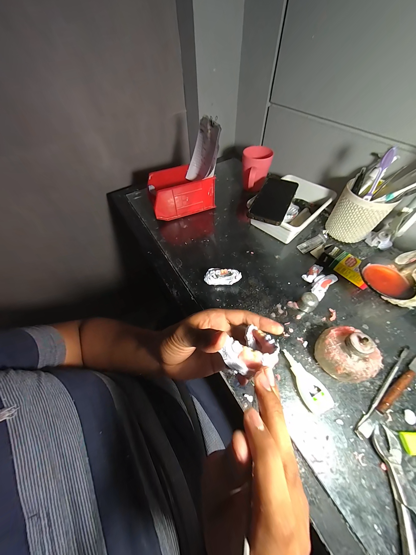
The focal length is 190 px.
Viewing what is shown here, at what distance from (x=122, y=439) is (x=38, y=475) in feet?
0.260

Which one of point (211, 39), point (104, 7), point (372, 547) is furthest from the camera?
point (211, 39)

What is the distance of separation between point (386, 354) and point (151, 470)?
38.7 centimetres

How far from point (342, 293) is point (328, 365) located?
16.5 centimetres

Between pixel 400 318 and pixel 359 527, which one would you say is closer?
pixel 359 527

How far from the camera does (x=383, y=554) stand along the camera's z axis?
0.643 feet

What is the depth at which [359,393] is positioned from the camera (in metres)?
0.277

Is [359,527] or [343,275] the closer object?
[359,527]

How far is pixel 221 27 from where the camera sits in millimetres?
467

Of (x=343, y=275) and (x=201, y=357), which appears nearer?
(x=201, y=357)

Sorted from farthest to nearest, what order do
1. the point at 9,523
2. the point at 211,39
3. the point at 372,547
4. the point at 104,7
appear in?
the point at 211,39 > the point at 104,7 > the point at 372,547 > the point at 9,523

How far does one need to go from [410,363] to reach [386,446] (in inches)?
5.13

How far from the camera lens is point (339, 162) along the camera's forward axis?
461 millimetres

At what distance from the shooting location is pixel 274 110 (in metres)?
0.552

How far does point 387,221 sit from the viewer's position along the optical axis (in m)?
0.405

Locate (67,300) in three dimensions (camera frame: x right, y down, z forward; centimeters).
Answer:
(-59.1, 9.6, 78.7)

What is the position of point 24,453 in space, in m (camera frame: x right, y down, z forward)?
(-0.162, 0.155, 0.165)

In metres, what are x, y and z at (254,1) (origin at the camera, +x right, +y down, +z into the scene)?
(0.115, -0.685, 0.465)

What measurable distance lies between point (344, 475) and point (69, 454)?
31.6 cm

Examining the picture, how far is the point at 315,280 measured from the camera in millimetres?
371

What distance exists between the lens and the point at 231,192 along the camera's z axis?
0.573 m

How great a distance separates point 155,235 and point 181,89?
0.459 metres

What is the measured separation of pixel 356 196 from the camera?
37.0 cm
